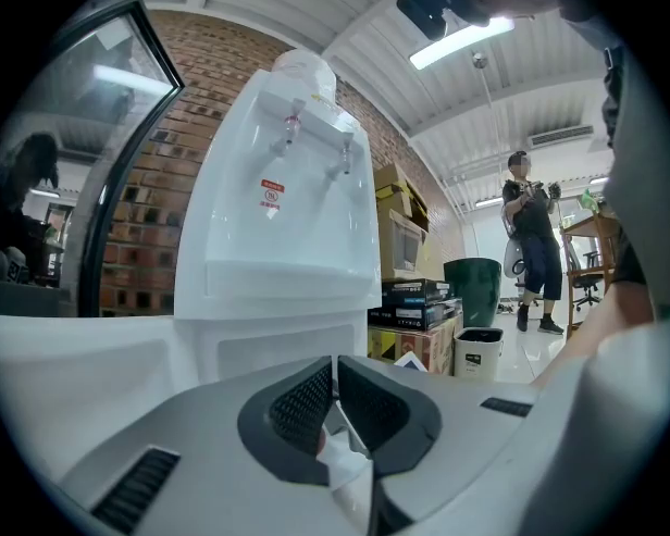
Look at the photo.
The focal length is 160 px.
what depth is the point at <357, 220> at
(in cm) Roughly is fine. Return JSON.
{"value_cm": 27}
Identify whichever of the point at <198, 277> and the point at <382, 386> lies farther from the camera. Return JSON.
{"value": "point at <198, 277>"}
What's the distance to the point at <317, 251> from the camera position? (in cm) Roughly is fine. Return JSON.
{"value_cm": 23}
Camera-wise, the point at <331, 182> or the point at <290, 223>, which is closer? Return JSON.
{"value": "point at <290, 223>"}
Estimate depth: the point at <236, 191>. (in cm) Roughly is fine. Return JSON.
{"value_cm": 16}
